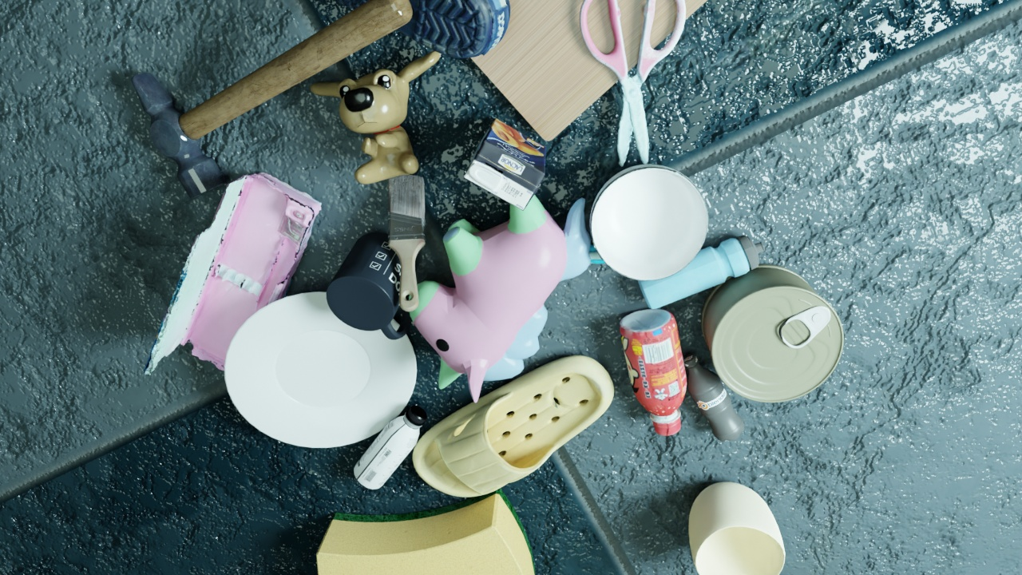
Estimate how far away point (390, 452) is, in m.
0.84
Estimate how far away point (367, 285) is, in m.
0.73
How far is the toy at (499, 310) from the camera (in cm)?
75.0
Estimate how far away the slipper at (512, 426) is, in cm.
82.9
